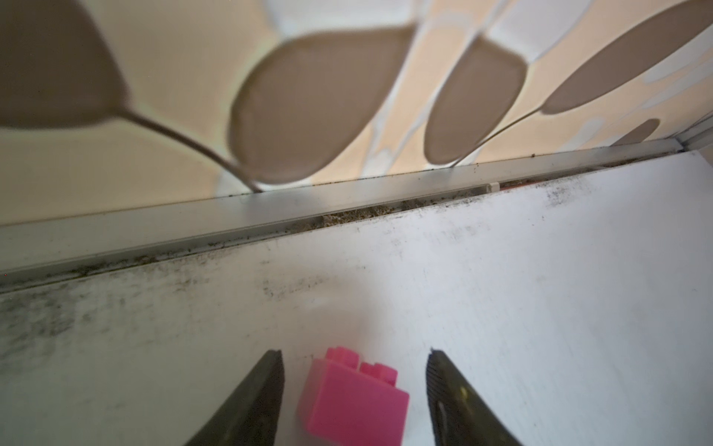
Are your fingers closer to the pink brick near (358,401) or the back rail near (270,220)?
pink brick
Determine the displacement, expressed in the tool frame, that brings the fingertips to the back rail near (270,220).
left by 4.7 cm, up by 2.7 cm, forward by 6.1 cm
